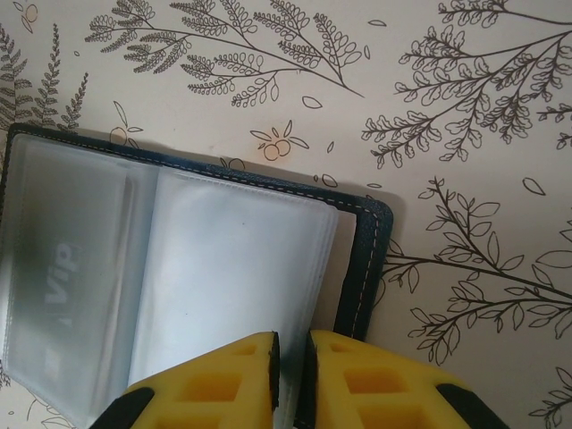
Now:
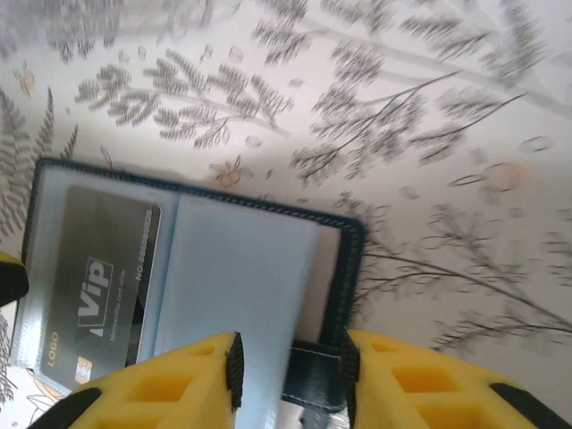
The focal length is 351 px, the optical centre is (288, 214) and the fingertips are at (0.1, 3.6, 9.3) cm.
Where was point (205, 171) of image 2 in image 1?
[243, 139]
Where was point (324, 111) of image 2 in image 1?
[416, 65]
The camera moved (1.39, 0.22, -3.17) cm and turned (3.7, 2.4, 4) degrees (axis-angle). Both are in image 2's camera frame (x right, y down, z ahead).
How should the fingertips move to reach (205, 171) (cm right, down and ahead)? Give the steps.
In image 1: (243, 139)
Lens distortion: small
Corrected for the turn = (243, 139) rotated by (-3.7, -2.4, -4) degrees = (224, 166)
Parallax in x = 224 - 205 = 19 px
Pixels from centre = 224 - 288 = -64 px
Depth = (focal length × move right - pixels from centre × move ahead) / parallax = (351 × 1.39 - (-64) × (-3.17)) / 19 = (487.89 - 202.88) / 19 = 285.01 / 19 = 15.0 cm
Right of the camera = (x - centre x) × depth / focal length = (205 - 288) × 15.0 / 351 = -3.5 cm
Down from the camera = (y - centre y) × depth / focal length = (171 - 214) × 15.0 / 351 = -1.8 cm
Offset = (right, down, depth) - fingertips = (-3.5, -1.8, 15.0) - (0.1, 3.6, 9.3) = (-3.6, -5.4, 5.7) cm
Between the fingers? no
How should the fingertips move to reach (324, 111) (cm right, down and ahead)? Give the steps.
In image 1: (416, 65)
Lens distortion: small
Corrected for the turn = (416, 65) rotated by (-3.7, -2.4, -4) degrees = (387, 85)
Parallax in x = 387 - 324 = 63 px
Pixels from centre = 387 - 288 = 99 px
Depth = (focal length × move right - pixels from centre × move ahead) / parallax = (351 × 1.39 - 99 × (-3.17)) / 63 = (487.89 - (-313.83)) / 63 = 801.72 / 63 = 12.7 cm
Right of the camera = (x - centre x) × depth / focal length = (324 - 288) × 12.7 / 351 = 1.3 cm
Down from the camera = (y - centre y) × depth / focal length = (111 - 214) × 12.7 / 351 = -3.7 cm
Offset = (right, down, depth) - fingertips = (1.3, -3.7, 12.7) - (0.1, 3.6, 9.3) = (1.2, -7.3, 3.4) cm
Between the fingers? no
